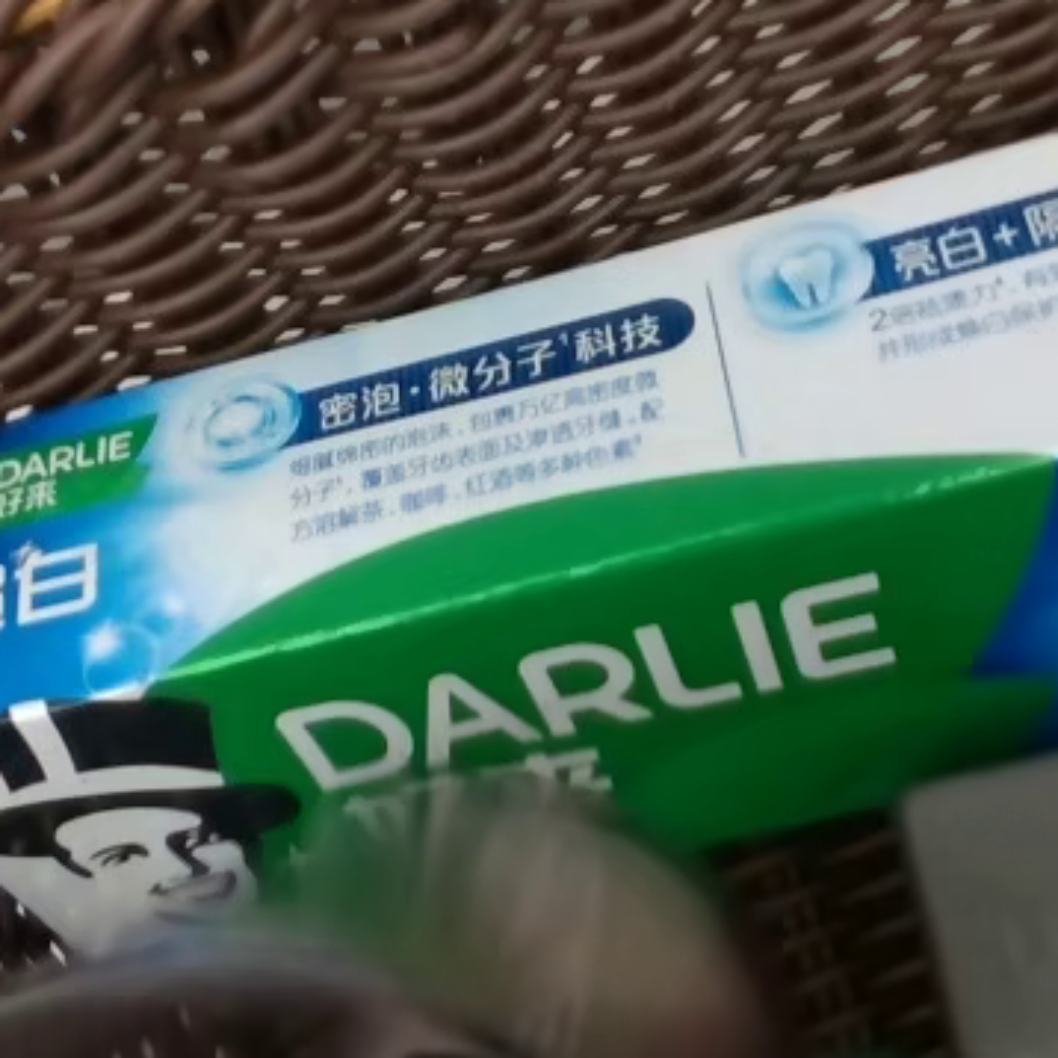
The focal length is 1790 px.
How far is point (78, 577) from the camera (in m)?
0.193
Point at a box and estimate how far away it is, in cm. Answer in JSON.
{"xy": [760, 524], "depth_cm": 17.8}
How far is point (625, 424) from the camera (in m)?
0.187
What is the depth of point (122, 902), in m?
0.215
